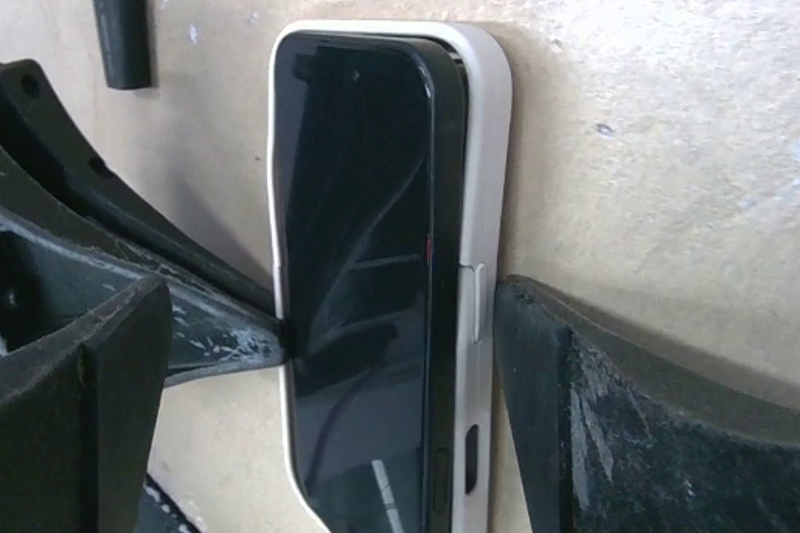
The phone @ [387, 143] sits 3.4 centimetres from the gripper's fingertips.
